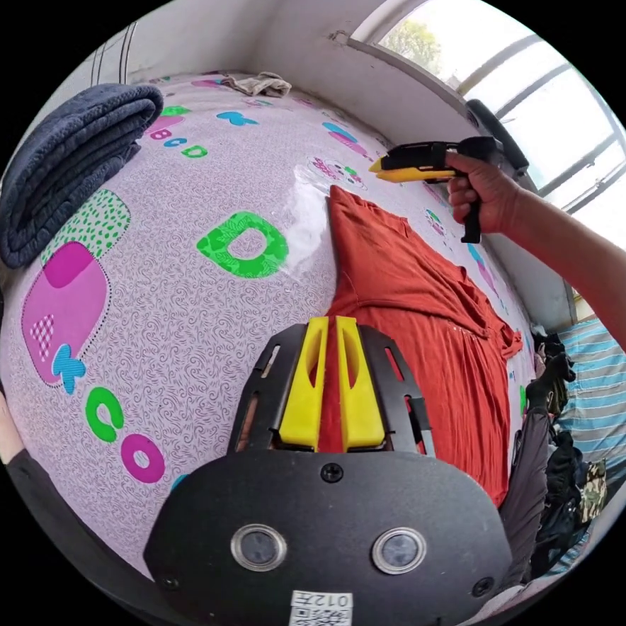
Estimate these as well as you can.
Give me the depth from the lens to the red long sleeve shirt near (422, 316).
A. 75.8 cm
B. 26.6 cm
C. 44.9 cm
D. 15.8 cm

B

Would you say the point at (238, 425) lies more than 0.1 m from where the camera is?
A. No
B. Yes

A

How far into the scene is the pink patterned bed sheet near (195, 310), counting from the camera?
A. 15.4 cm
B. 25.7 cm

A

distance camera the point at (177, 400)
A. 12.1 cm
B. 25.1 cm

A

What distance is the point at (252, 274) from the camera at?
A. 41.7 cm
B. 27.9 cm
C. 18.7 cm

C

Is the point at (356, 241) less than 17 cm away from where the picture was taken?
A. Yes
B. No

B

